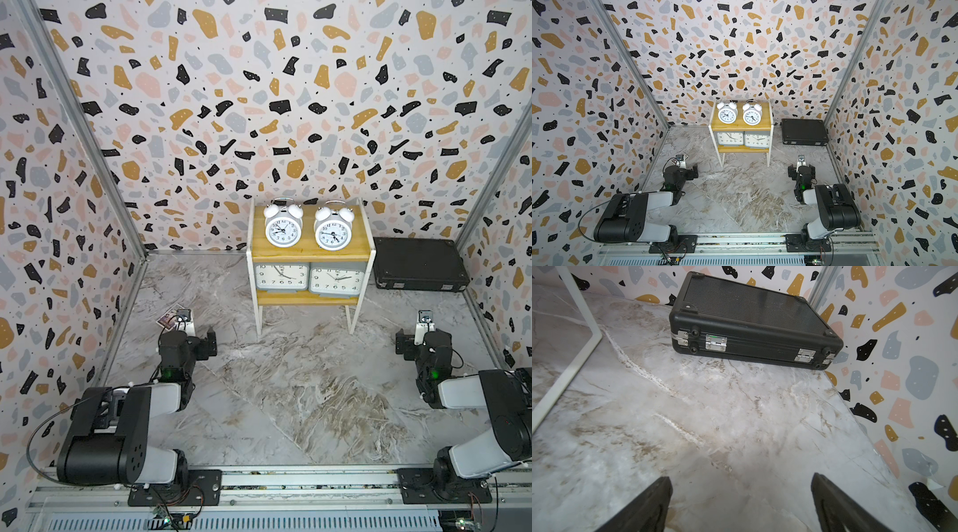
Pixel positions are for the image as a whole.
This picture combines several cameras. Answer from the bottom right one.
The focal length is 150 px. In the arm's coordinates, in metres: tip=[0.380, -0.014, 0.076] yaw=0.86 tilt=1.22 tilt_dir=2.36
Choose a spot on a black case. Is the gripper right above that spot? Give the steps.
Black case: pixel (750, 309)
Where the gripper would land: (729, 502)
Error right in the picture ≈ 0.011 m
Error up in the picture ≈ 0.267 m
Picture right, in the arm's axes = (cos(yaw), sin(yaw)) = (cos(0.86), sin(0.86)) = (0.652, 0.758)
Picture up, in the arm's axes = (-sin(yaw), cos(yaw)) = (-0.758, 0.652)
Move = error right * picture right + error up * picture up = 0.011 * (0.652, 0.758) + 0.267 * (-0.758, 0.652) = (-0.195, 0.182) m
New position = tip + move = (0.380, -0.014) + (-0.195, 0.182) = (0.185, 0.168) m
Distance to move = sqrt((-0.195)^2 + 0.182^2) = 0.267 m
Lined up (within 0.02 m)? 0.267 >= 0.02, so no
